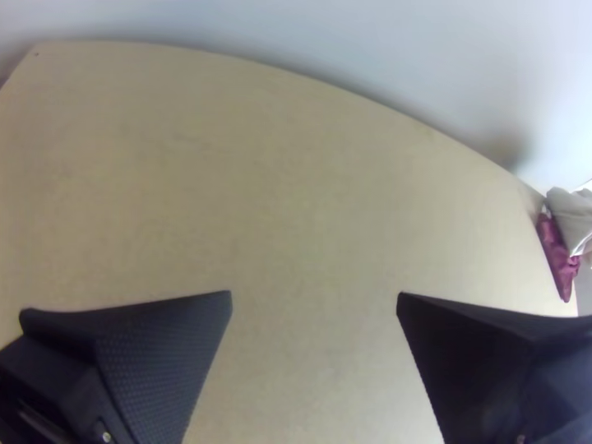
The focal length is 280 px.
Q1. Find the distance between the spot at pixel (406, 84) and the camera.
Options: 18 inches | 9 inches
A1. 18 inches

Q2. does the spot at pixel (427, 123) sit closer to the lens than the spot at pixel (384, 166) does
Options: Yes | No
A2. No

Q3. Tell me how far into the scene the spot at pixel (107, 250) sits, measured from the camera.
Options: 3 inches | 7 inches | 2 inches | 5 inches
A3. 7 inches

